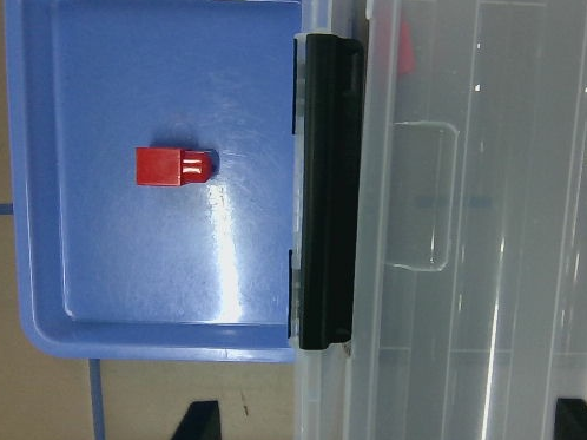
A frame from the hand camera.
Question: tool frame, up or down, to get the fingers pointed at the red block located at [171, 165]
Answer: up

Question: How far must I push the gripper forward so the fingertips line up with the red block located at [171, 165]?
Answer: about 11.3 inches

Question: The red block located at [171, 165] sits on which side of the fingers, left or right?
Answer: left

